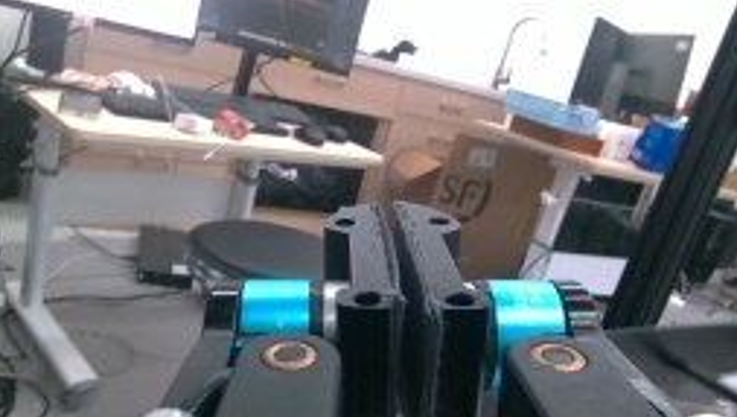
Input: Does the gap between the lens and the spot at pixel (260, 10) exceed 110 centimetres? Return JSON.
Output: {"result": true}
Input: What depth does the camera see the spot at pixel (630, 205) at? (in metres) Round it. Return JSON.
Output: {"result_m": 2.47}
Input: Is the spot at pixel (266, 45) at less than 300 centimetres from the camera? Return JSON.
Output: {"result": true}
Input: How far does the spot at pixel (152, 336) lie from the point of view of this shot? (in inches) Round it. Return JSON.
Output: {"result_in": 66}
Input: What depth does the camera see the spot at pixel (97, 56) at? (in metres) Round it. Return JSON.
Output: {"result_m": 2.03}
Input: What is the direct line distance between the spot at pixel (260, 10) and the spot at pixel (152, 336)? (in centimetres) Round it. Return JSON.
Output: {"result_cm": 93}
